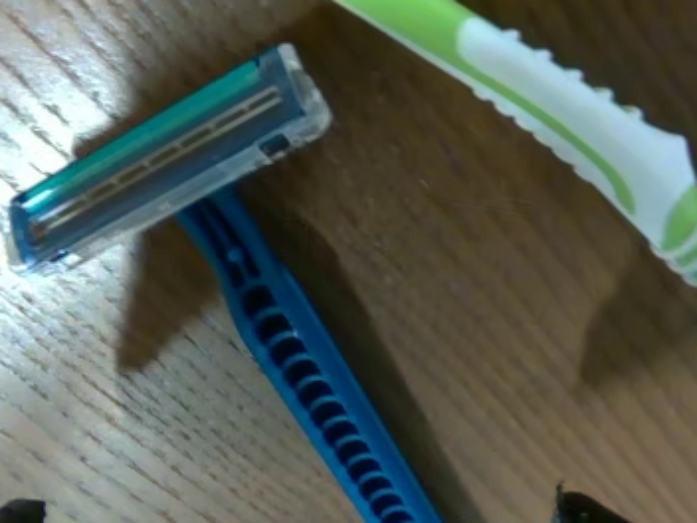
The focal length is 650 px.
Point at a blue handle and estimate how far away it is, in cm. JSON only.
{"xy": [286, 337], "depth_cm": 9.8}
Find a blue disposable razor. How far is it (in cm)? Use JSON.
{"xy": [163, 173], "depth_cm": 7.9}
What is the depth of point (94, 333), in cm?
10.8
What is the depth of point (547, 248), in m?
0.099
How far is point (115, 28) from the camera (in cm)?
8.5
